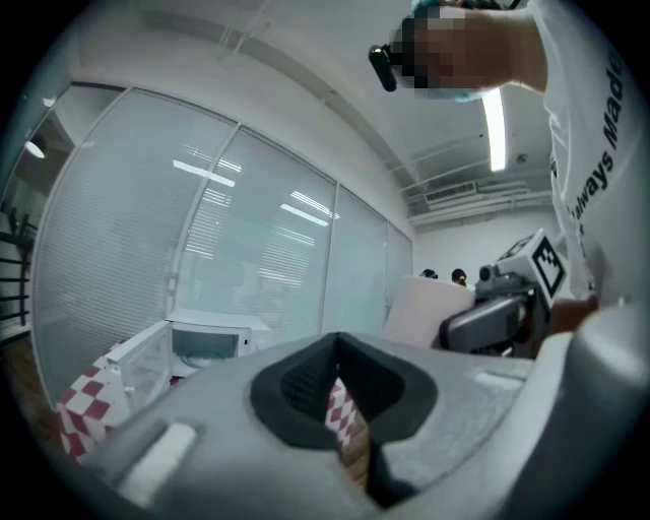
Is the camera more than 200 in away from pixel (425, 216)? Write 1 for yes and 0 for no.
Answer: 0
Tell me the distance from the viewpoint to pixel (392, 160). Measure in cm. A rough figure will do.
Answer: 250 cm
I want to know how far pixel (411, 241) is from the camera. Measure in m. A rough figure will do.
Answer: 3.11 m
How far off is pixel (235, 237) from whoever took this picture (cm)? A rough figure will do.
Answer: 93 cm
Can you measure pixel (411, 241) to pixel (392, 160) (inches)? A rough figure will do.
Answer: 67 in
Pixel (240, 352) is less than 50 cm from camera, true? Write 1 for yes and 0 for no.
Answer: 0
